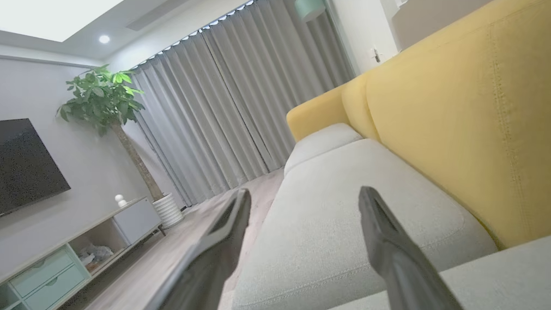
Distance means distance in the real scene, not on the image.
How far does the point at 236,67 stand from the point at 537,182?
355.1cm

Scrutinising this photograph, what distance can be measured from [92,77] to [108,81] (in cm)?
13.9

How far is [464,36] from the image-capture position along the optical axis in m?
0.430

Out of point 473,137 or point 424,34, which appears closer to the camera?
point 473,137

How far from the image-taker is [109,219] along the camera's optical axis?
2.516 m

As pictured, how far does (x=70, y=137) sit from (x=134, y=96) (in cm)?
85.4

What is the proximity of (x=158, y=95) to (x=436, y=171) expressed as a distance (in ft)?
12.603

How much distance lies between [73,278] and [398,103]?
7.963ft

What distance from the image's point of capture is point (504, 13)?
368 millimetres

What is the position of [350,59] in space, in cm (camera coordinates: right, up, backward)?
(88.1, 111.3, -314.7)

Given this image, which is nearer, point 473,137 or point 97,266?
point 473,137

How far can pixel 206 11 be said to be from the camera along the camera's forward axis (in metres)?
3.504

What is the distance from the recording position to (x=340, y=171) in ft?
3.283

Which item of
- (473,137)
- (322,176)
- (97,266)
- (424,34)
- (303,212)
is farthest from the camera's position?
(97,266)

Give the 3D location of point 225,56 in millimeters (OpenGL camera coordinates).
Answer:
(-623, 1256, -3601)

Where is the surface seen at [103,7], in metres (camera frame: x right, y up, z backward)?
(-1.693, 1.454, -2.868)

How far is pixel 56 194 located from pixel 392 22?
290.5 centimetres

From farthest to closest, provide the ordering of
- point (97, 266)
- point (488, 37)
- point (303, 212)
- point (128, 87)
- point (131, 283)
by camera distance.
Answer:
point (128, 87), point (97, 266), point (131, 283), point (303, 212), point (488, 37)

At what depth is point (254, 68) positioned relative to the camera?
3.570 metres

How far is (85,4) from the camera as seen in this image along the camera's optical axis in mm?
2699

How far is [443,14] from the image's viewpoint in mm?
965

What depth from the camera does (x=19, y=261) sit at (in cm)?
199.4
